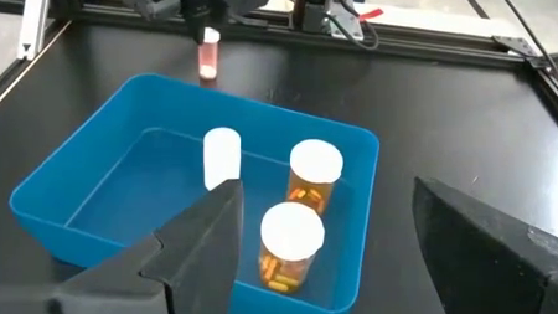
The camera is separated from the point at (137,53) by 0.547 metres.
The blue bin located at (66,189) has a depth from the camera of 0.345 metres.
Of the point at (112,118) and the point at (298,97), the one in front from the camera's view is the point at (112,118).
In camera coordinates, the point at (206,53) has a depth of 0.501 metres.
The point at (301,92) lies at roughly 0.524 metres from the camera.
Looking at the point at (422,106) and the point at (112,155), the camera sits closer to the point at (112,155).
